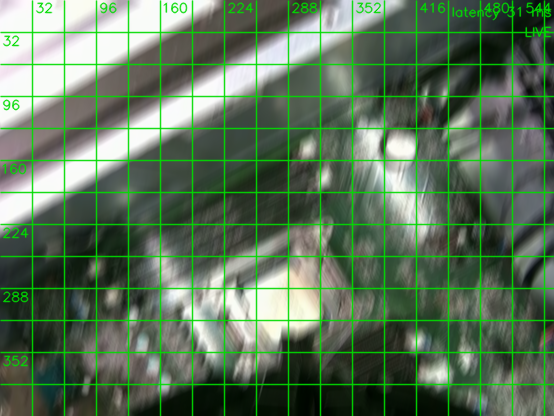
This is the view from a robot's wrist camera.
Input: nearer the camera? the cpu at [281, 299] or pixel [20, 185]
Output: Pixel [20, 185].
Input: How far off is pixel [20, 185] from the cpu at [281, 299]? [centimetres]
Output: 16.4 cm.
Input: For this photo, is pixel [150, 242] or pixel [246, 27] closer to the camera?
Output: Pixel [246, 27].
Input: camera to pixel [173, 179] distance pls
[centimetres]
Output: 17.3 cm.
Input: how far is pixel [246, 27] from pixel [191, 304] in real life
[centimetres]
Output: 18.8 cm.
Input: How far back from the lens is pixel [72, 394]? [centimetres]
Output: 22.1 cm.
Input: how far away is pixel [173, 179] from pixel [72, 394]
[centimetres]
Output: 16.6 cm.
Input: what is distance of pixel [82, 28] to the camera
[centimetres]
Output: 23.6 cm.
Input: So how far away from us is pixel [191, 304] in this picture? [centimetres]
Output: 22.3 cm.
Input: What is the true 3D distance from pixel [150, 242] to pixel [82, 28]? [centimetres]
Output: 15.7 cm.
